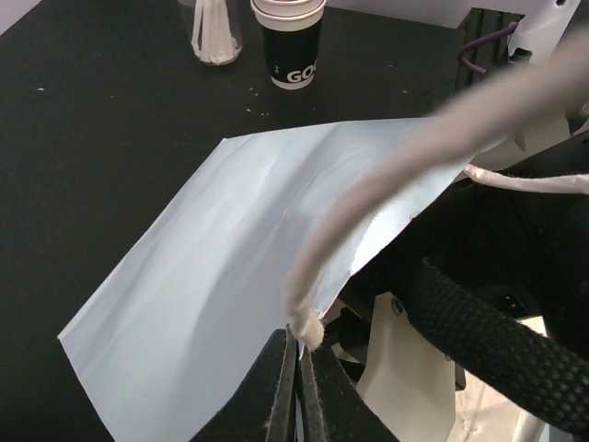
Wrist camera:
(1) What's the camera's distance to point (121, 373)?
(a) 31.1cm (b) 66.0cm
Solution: a
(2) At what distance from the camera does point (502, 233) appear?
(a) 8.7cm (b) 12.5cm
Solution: b
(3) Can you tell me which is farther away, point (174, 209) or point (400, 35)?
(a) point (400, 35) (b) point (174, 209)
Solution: a
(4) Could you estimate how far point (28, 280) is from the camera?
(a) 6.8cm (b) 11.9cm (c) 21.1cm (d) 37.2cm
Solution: d
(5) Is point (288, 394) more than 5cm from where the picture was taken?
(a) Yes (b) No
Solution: a
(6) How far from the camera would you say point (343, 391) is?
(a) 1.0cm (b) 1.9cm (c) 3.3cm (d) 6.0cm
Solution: d
